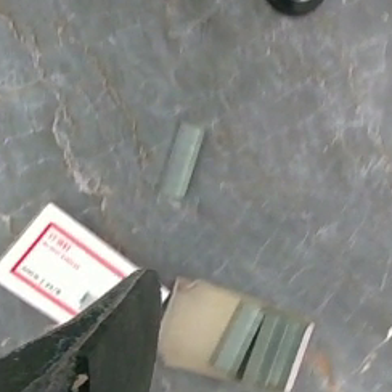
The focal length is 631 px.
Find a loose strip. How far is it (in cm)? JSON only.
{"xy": [182, 161], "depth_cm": 30.5}
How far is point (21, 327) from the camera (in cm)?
27.5
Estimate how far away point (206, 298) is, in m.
0.313
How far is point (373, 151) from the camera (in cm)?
35.8
